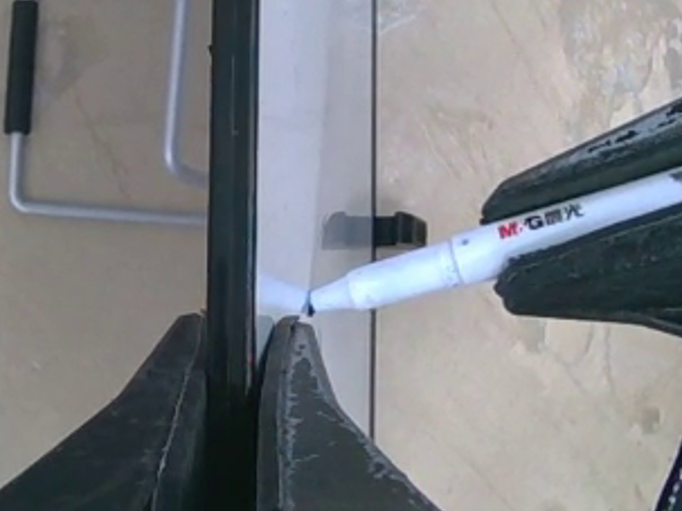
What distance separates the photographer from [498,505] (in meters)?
0.457

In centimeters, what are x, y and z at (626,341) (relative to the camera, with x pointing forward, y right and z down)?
(49.4, 14.2, 4.2)

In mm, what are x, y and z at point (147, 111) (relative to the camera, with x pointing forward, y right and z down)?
(393, -80, -60)

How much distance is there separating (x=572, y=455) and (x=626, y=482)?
0.035m

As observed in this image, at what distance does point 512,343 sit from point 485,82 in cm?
12.5

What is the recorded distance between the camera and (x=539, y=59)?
47.8cm

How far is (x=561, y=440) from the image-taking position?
474 mm

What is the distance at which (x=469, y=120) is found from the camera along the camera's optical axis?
1.507 feet

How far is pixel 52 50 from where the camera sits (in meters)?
0.377

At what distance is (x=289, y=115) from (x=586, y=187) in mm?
60

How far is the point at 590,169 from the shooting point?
17.1 centimetres

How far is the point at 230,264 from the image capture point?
0.118 metres

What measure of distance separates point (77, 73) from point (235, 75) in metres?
0.283

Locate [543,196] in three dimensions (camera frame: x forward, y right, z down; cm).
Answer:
(17.5, 3.6, -1.1)

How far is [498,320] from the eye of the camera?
1.515ft

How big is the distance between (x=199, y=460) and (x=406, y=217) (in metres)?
0.337

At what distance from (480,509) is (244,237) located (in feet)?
1.191

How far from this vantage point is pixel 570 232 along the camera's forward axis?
0.560 ft
